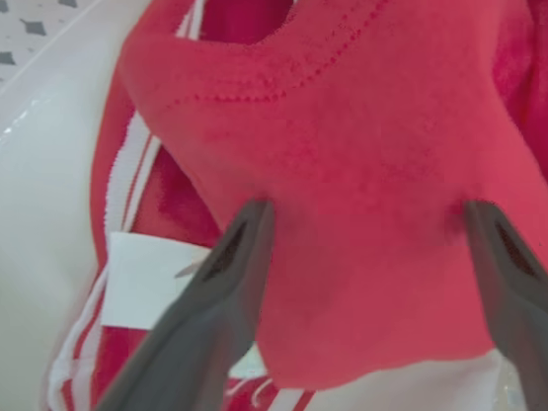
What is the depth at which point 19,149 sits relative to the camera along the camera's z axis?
227 mm

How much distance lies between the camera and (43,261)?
24.1cm

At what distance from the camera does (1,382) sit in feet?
0.740

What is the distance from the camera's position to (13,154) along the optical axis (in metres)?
0.228

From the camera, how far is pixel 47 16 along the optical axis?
20.7 centimetres

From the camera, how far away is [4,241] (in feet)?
0.774

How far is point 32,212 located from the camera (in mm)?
235

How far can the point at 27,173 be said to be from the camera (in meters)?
0.230
